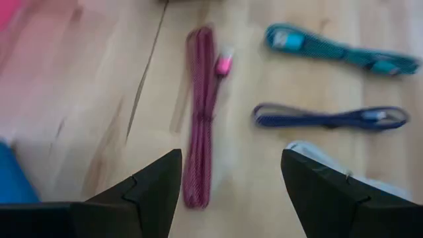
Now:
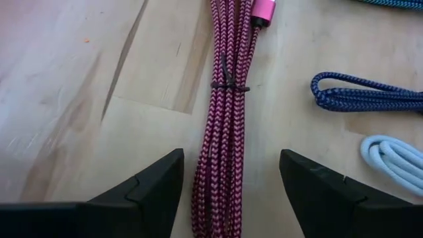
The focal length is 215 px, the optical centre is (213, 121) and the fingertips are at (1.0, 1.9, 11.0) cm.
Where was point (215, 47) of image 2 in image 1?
[193, 92]
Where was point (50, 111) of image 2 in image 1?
[95, 136]
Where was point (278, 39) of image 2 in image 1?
[234, 83]
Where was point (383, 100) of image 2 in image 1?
[300, 119]
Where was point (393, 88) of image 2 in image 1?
[306, 111]
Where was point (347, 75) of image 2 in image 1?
[278, 103]
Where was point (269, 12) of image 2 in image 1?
[227, 68]
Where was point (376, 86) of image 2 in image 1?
[296, 110]
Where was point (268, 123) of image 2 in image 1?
[228, 138]
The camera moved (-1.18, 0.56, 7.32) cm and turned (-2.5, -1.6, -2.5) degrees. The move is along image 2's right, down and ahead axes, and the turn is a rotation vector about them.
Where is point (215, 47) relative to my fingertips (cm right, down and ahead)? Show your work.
In image 1: (193, 92)
Lens distortion: small
Corrected for the turn = (193, 92) rotated by (2.5, 1.6, 2.5) degrees = (200, 82)
Disparity in y = 82 - 47 = 35 px
Pixels from centre = 82 - 121 = -39 px
Depth = (focal length × move down - pixels from centre × move ahead) / disparity = (215 × 0.56 - (-39) × 7.32) / 35 = (120.4 - (-285.48)) / 35 = 405.88 / 35 = 11.6 cm
Right of the camera = (x - centre x) × depth / focal length = (215 - 213) × 11.6 / 215 = 0.1 cm
Down from the camera = (y - centre y) × depth / focal length = (47 - 121) × 11.6 / 215 = -4.0 cm
From the fingertips = (right, down, depth) - fingertips = (0.1, -4.0, 11.6) - (1.0, 1.9, 11.0) = (-0.9, -5.9, 0.6) cm
Between the fingers? no
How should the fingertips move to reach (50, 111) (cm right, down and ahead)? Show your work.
In image 1: (95, 136)
Lens distortion: small
Corrected for the turn = (95, 136) rotated by (2.5, 1.6, 2.5) degrees = (103, 122)
Disparity in x = 103 - 50 = 53 px
Pixels from centre = 103 - 213 = -110 px
Depth = (focal length × move right - pixels from centre × move ahead) / disparity = (215 × (-1.18) - (-110) × 7.32) / 53 = (-253.7 - (-805.2)) / 53 = 551.5 / 53 = 10.4 cm
Right of the camera = (x - centre x) × depth / focal length = (50 - 213) × 10.4 / 215 = -7.9 cm
Down from the camera = (y - centre y) × depth / focal length = (111 - 121) × 10.4 / 215 = -0.5 cm
From the fingertips = (right, down, depth) - fingertips = (-7.9, -0.5, 10.4) - (1.0, 1.9, 11.0) = (-8.9, -2.4, -0.6) cm
Between the fingers? no
